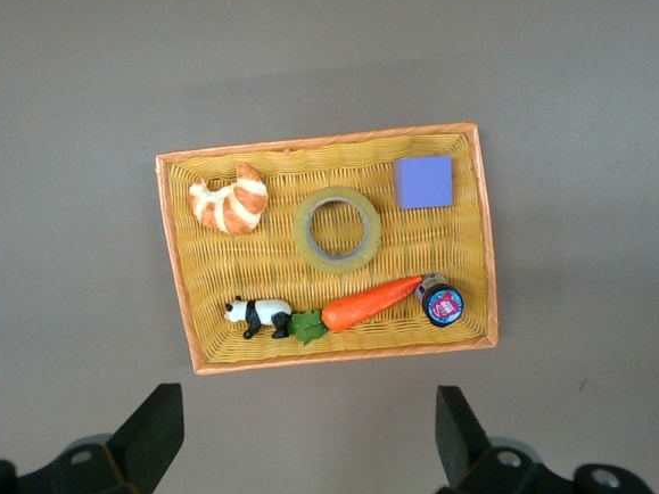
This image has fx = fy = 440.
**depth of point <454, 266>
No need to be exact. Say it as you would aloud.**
Five hundred ninety-seven millimetres

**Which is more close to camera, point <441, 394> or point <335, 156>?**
Point <441, 394>

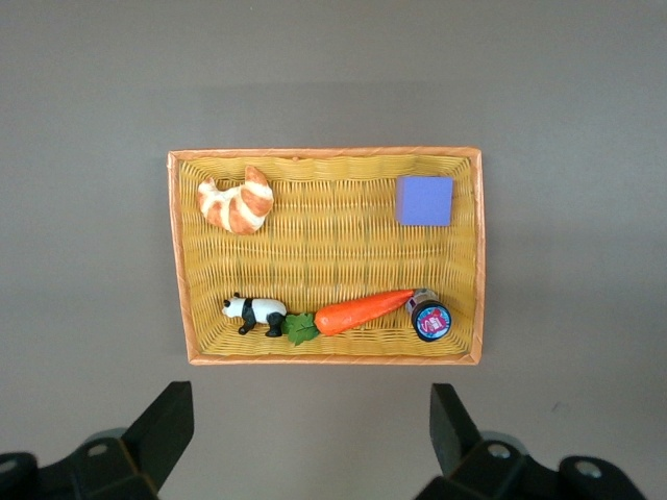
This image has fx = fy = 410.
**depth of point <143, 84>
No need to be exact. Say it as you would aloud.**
Five hundred fifty-four millimetres

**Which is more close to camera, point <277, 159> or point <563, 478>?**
Point <563, 478>

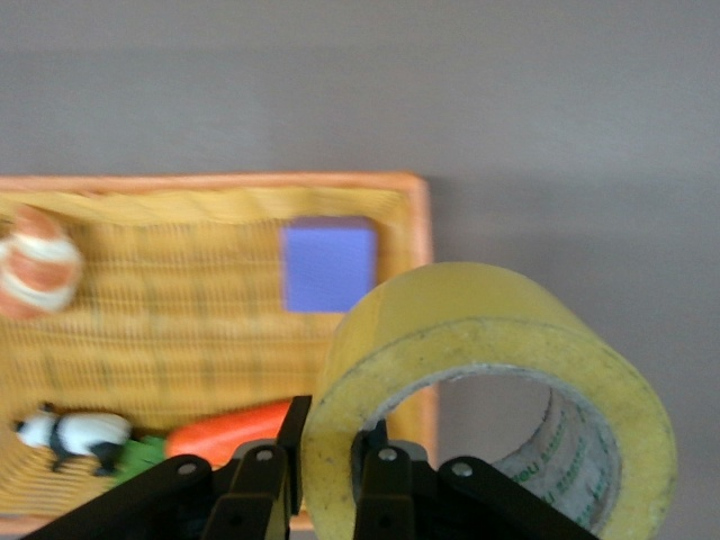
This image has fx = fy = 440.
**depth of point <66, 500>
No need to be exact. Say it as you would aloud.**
Three hundred sixty-seven millimetres

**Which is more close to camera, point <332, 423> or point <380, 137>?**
Point <332, 423>

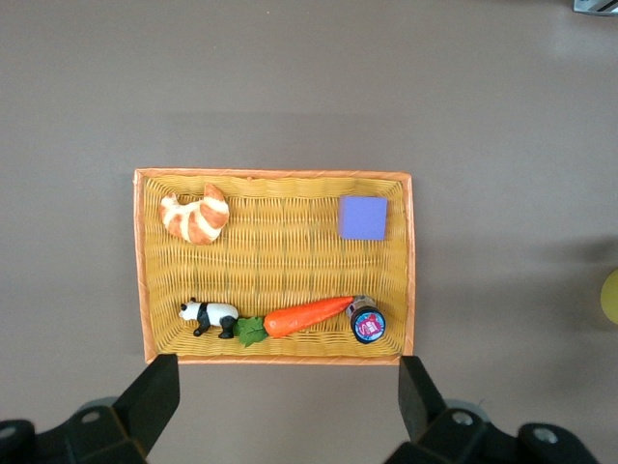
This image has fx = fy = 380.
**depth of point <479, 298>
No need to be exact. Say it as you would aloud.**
Six hundred seventeen millimetres

